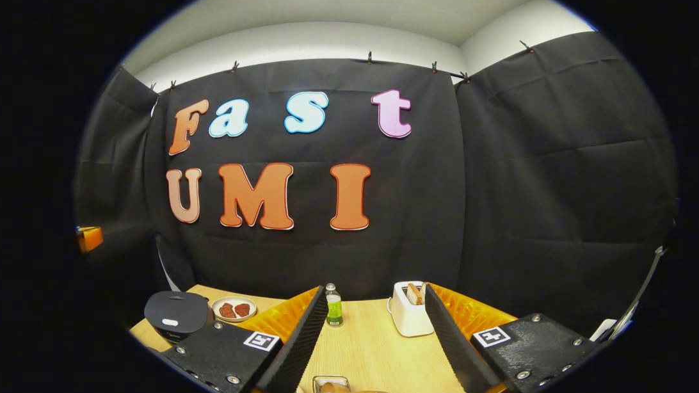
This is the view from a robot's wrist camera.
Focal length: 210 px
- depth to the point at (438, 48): 135.0 centimetres
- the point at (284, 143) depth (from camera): 85.8 centimetres
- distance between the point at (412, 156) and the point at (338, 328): 87.0 centimetres
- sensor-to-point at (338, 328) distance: 60.5 centimetres
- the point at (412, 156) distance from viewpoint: 88.9 centimetres
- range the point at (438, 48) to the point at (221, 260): 250.8 centimetres
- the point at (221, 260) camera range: 84.3 centimetres
